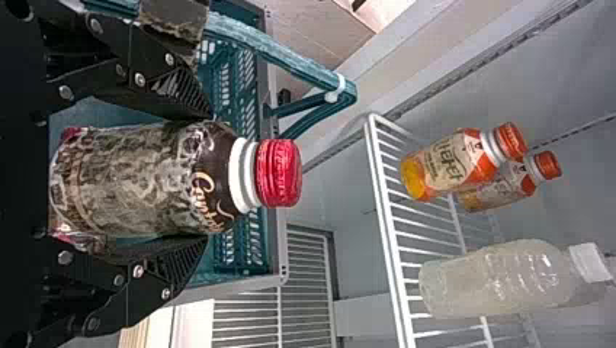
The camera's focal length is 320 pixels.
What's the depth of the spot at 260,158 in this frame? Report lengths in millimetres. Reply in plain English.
The spot at 260,158 is at a depth of 177 millimetres.
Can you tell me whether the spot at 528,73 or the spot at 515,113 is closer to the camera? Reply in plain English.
Out of the spot at 528,73 and the spot at 515,113, closest to the camera is the spot at 528,73.
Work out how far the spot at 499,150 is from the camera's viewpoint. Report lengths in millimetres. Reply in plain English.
The spot at 499,150 has a depth from the camera of 324 millimetres.
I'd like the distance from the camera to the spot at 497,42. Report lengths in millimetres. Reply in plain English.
Seen from the camera, the spot at 497,42 lies at a depth of 327 millimetres.
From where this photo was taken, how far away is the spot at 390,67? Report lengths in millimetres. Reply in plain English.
The spot at 390,67 sits 349 millimetres from the camera.
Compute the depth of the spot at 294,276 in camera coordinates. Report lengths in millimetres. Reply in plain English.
The range from the camera to the spot at 294,276 is 797 millimetres.
